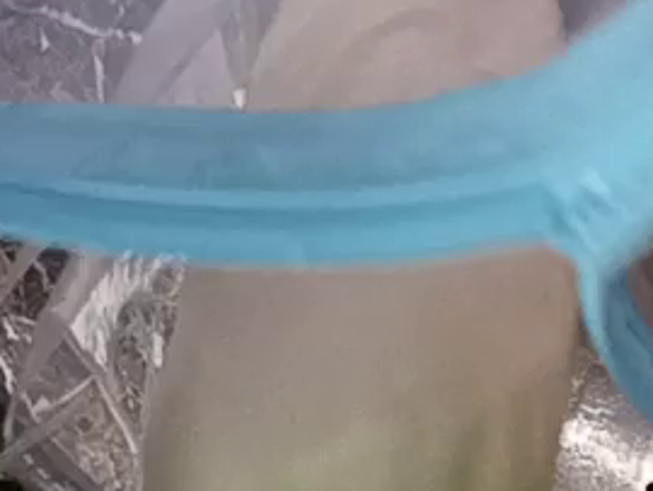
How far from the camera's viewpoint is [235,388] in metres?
0.106

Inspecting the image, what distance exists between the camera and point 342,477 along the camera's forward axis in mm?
102

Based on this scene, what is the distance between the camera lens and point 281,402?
104mm

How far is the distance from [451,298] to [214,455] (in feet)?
0.122

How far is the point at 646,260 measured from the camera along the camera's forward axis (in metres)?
0.214

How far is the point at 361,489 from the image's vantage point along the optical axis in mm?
101

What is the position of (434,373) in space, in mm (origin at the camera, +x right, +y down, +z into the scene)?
(14, 17, 106)

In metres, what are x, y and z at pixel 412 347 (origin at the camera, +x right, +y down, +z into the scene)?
(0.011, 0.013, 0.107)

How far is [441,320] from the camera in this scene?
0.108 m

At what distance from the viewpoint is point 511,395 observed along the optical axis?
0.357 feet

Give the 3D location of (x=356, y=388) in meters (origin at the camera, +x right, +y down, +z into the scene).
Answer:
(0.004, 0.018, 0.104)

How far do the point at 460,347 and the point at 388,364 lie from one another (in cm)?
1.0

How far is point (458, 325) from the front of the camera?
0.109 meters

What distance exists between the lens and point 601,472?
0.739 ft

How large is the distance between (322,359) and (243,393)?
0.037ft
